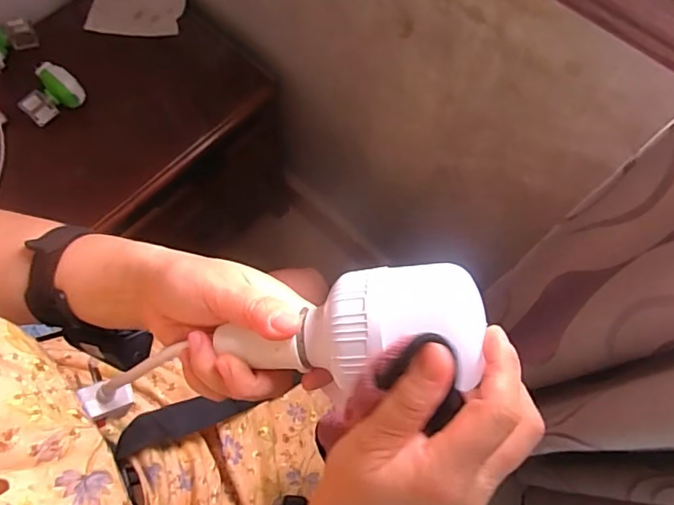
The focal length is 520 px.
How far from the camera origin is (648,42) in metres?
0.408

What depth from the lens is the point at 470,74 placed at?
572mm

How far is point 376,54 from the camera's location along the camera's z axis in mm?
681

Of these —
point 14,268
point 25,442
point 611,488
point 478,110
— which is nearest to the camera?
point 25,442

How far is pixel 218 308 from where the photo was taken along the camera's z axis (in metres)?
0.282

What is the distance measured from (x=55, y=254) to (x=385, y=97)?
1.715 feet

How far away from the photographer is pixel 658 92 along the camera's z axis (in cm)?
42.8

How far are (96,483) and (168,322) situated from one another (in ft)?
0.304

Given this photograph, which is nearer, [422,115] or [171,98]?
[422,115]

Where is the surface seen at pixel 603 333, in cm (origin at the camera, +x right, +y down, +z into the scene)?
(23.5, 7.2, 46.1)

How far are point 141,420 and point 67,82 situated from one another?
0.567m

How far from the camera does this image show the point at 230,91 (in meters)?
0.821

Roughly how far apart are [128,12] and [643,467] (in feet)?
3.286

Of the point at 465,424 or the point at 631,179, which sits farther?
the point at 631,179

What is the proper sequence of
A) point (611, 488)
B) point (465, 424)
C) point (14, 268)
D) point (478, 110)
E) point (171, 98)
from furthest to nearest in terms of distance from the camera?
1. point (171, 98)
2. point (611, 488)
3. point (478, 110)
4. point (14, 268)
5. point (465, 424)

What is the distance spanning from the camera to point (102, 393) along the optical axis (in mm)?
358

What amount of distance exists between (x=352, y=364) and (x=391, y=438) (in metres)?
0.037

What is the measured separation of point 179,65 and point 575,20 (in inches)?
24.17

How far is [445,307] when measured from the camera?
255mm

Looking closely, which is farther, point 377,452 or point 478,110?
point 478,110

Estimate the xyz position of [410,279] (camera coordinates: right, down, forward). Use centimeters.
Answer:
(3.8, 1.4, 26.6)

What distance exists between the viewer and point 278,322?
0.262 m

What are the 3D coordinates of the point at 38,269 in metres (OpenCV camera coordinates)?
(-0.195, 0.011, 0.338)
